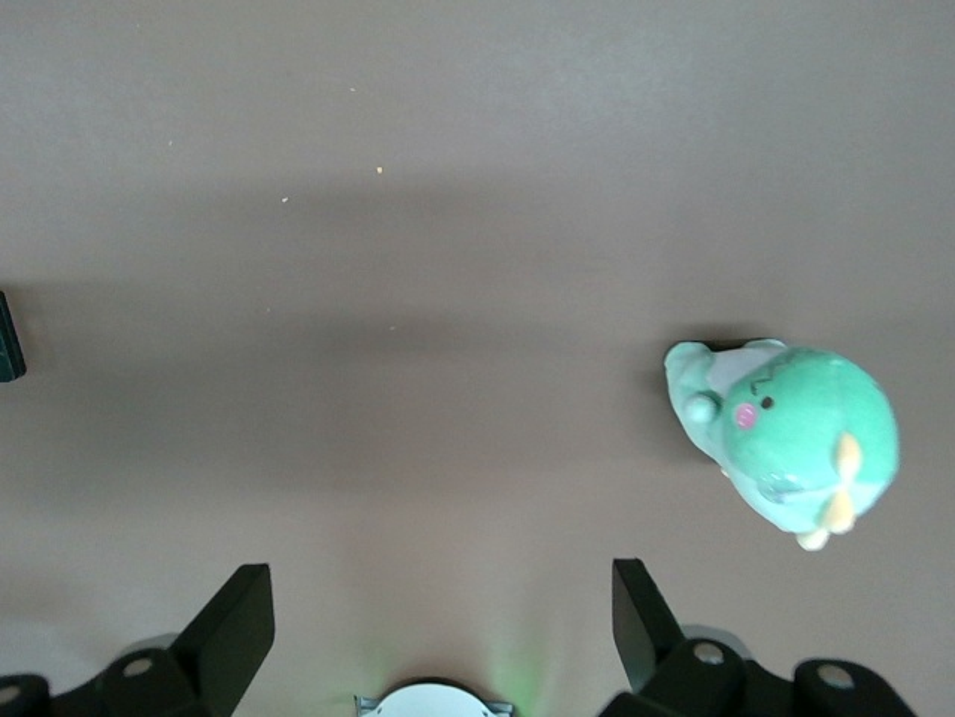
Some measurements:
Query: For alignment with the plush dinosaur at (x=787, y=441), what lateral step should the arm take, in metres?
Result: right 0.201 metres
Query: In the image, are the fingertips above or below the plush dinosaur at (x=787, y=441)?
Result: below
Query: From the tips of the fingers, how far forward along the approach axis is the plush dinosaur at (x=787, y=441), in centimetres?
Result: 18.7 centimetres
